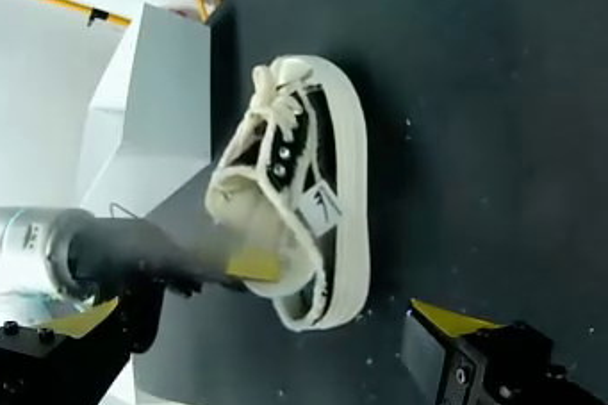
[request] Is the width of the sneaker at (x=287, y=190) above 8 cm? Yes or no?
[reply] Yes.
[request] From where this photo was taken, how far away is the sneaker at (x=287, y=190) (centimeters)? No need to be exact.
[reply] About 29 cm.
